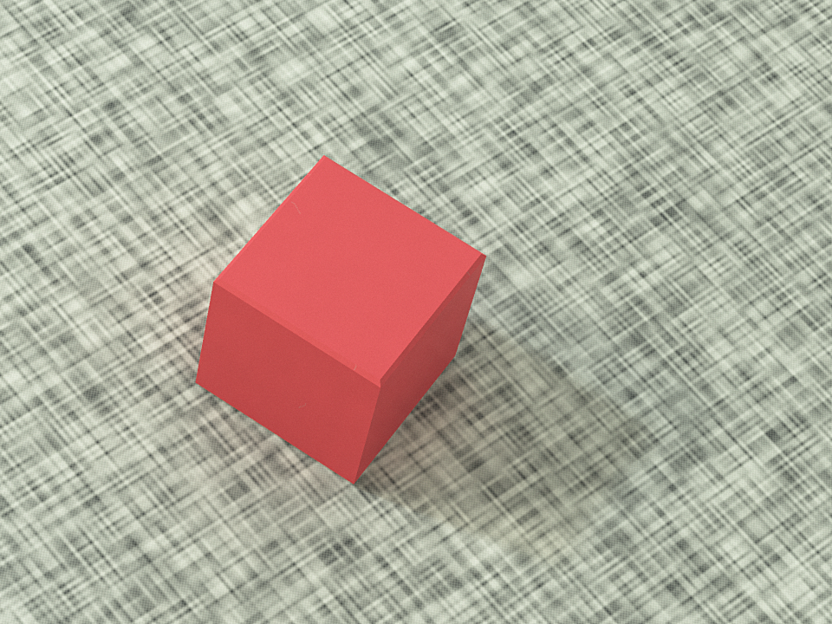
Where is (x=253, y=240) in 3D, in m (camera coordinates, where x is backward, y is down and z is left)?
(-0.865, -0.021, 0.047)

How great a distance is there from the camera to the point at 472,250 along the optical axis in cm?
87.5

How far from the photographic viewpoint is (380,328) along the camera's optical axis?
2.805 feet

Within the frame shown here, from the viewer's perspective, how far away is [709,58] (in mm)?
1006

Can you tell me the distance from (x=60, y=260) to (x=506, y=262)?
0.466ft

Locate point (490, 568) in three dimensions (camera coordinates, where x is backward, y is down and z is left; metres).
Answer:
(-0.884, 0.077, -0.022)

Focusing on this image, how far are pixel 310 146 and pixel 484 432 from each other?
11.7 cm

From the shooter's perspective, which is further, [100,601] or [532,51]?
[532,51]

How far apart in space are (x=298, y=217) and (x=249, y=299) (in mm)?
33

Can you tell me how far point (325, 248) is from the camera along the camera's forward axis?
0.867 meters

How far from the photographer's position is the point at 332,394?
86.3cm

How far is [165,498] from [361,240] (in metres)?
0.097

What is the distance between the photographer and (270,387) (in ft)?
2.885

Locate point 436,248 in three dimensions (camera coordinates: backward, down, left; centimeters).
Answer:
(-87.3, -1.9, -0.6)

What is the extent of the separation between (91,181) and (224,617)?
0.520 feet

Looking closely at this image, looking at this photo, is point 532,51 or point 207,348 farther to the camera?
point 532,51

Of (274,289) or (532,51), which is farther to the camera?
(532,51)

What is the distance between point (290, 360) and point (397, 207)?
0.057 m

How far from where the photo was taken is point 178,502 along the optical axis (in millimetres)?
880

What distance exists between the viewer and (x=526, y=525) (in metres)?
0.894

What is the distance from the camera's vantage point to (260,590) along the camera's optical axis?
86.8 centimetres
